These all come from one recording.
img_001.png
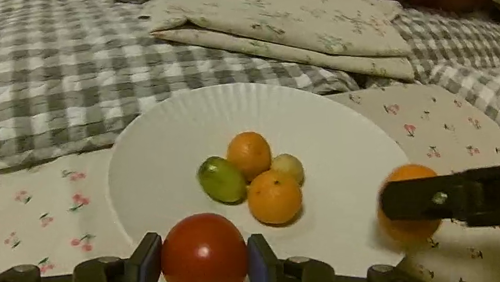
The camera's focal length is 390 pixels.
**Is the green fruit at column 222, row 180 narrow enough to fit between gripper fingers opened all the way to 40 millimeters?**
Yes.

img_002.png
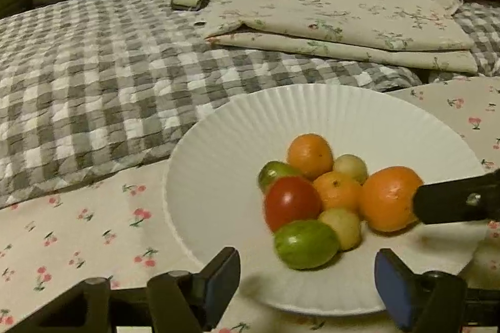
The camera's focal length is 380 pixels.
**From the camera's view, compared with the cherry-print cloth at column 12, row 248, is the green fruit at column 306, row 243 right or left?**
Right.

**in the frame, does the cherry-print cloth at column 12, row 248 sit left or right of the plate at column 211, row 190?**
Left.

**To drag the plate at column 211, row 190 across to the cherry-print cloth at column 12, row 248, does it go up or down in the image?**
Down.

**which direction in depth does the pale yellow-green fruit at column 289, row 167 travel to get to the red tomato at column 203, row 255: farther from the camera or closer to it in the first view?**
Closer.

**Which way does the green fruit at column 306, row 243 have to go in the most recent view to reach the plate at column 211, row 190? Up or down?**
Up.

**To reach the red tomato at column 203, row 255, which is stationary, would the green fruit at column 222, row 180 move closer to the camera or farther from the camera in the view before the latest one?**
Closer.

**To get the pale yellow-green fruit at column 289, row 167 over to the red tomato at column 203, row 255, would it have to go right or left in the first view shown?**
Left.

